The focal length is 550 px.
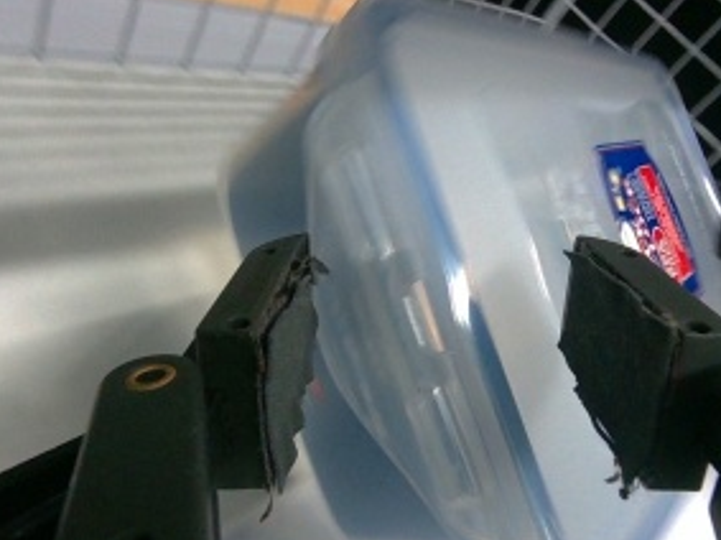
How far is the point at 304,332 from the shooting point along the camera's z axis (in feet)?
0.312

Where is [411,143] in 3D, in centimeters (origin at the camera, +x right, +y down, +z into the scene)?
(1.0, -2.4, 10.4)

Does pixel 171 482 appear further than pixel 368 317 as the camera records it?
No

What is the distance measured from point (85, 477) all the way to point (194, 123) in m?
0.166

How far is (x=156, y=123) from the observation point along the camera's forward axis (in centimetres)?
19.2

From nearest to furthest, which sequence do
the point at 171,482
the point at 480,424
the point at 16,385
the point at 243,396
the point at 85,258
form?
1. the point at 171,482
2. the point at 243,396
3. the point at 480,424
4. the point at 16,385
5. the point at 85,258

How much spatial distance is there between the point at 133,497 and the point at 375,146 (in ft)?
0.228

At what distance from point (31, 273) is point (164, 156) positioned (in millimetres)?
62

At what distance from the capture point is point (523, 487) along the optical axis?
0.323 feet

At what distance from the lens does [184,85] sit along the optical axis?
0.694 ft

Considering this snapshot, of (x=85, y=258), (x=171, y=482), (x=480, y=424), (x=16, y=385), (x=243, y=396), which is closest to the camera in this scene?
(x=171, y=482)

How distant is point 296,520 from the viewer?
0.148m

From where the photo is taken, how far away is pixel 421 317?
0.098 metres

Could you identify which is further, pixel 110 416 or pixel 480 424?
pixel 480 424

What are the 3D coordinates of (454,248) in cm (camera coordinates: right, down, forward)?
(1.8, -0.4, 10.2)

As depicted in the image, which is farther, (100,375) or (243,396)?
(100,375)

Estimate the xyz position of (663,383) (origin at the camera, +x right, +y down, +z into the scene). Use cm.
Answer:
(4.1, 1.5, 7.3)

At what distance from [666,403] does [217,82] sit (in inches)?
7.94

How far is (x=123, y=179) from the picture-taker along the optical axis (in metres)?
0.170

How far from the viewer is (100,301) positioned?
0.143m

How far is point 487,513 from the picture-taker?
98mm

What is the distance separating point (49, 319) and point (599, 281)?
12.2cm
